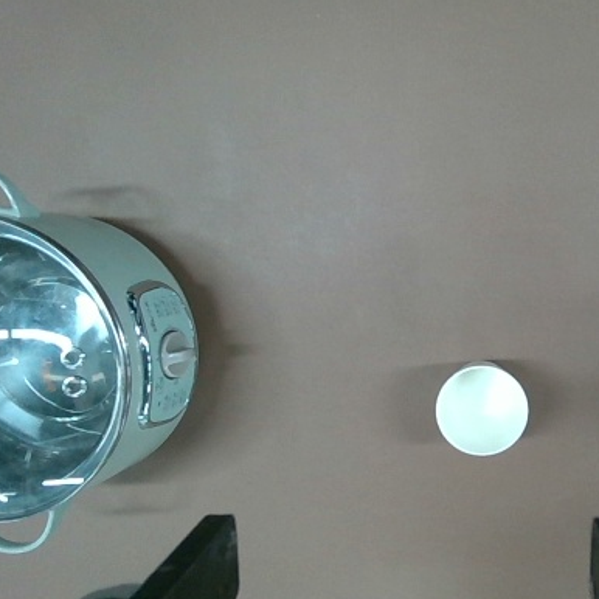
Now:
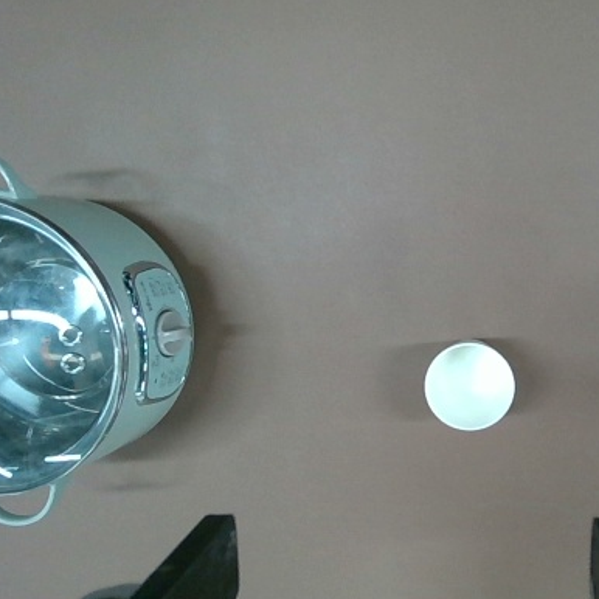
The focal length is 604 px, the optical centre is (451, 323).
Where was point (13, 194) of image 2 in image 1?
[15, 212]
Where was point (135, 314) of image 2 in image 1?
[139, 334]
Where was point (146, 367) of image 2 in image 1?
[150, 388]
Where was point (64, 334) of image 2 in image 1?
[66, 356]
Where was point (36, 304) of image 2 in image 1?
[37, 325]
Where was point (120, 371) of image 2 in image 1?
[122, 393]
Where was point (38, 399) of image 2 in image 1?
[38, 421]
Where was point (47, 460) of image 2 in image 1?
[46, 484]
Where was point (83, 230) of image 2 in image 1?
[87, 249]
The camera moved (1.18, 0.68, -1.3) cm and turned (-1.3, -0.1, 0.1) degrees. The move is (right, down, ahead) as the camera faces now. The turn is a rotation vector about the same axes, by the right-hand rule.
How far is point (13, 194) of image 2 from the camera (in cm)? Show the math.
Same point in image 1: (15, 212)
Lens distortion: too large to triangulate
Depth ≈ 47.2 cm
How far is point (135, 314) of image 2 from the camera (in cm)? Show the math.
Same point in image 1: (139, 334)
Lens distortion: small
Corrected for the turn = (139, 334) rotated by (1.3, 0.1, -0.1) degrees = (140, 321)
Shift in y = 321 - 314 = 7 px, too small to triangulate
Depth ≈ 48.4 cm
